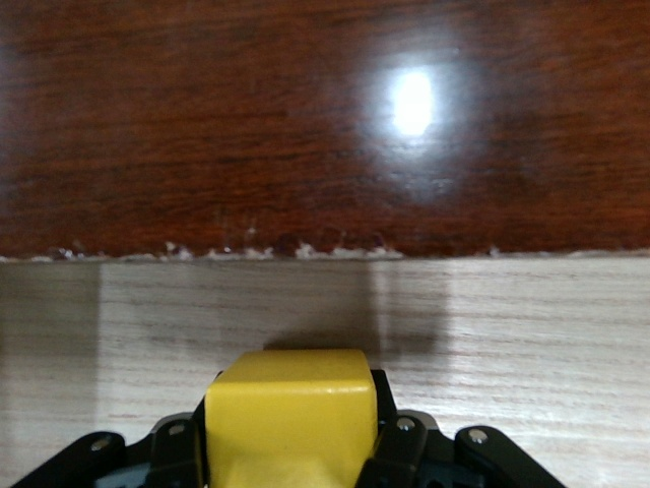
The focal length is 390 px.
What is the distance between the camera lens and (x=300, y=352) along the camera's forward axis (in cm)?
15.3

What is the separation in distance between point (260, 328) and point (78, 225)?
0.096 meters

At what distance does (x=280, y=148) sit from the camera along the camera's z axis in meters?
0.081

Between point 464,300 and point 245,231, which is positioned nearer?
point 245,231

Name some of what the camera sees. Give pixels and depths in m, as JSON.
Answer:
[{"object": "yellow block", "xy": [286, 417], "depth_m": 0.114}]

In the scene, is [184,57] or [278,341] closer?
[184,57]

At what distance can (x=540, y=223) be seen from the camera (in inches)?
2.97

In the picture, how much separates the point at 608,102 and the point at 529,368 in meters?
0.115

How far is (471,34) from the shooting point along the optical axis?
3.15 inches

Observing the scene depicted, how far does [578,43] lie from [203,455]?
14.0 centimetres

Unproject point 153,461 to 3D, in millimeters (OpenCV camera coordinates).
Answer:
(-42, 53, 95)

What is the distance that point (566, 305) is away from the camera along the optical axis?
0.514ft

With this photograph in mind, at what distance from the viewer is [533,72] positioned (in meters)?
0.078

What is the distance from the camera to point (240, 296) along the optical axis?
0.167 meters

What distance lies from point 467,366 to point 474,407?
0.016 meters

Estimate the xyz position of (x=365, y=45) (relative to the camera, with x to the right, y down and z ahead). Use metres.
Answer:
(0.008, -0.042, 0.082)

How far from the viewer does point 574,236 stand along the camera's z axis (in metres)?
0.075
